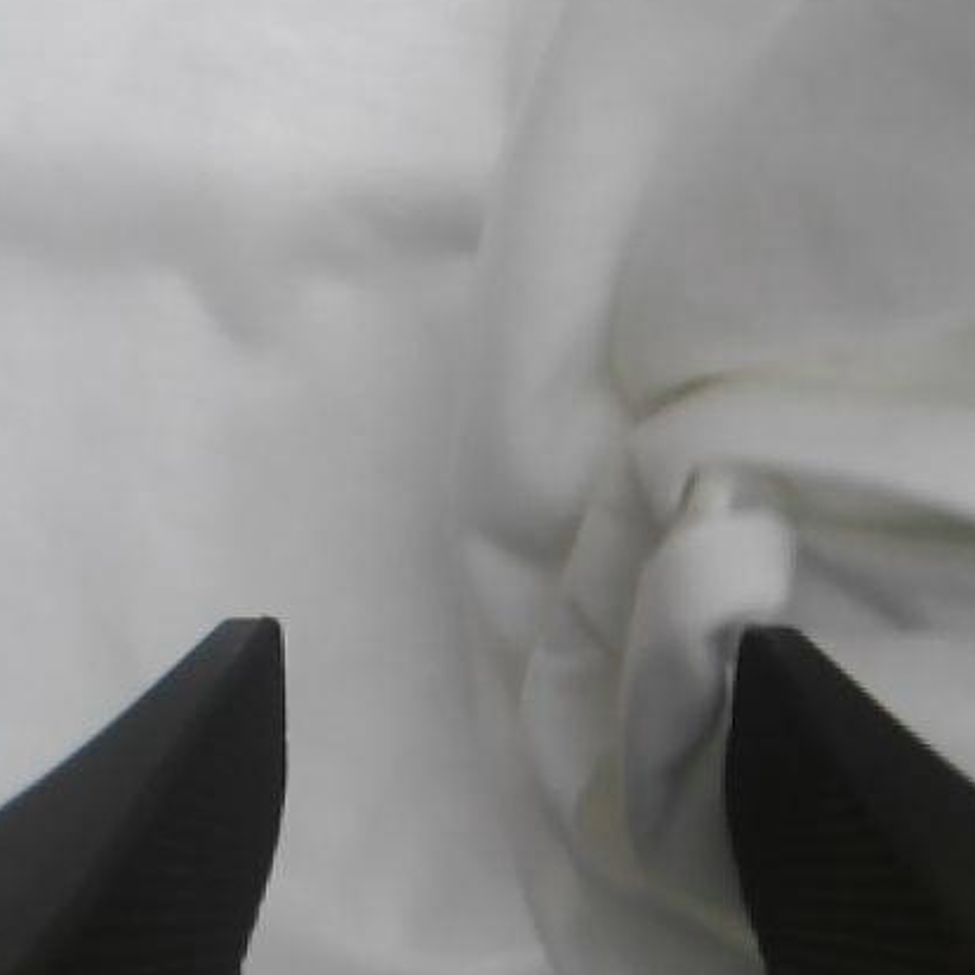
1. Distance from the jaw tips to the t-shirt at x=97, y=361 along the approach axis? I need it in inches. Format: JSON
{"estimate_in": 2.6}
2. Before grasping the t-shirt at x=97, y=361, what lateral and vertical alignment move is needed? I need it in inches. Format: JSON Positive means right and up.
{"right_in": -2.4, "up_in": 0.6}
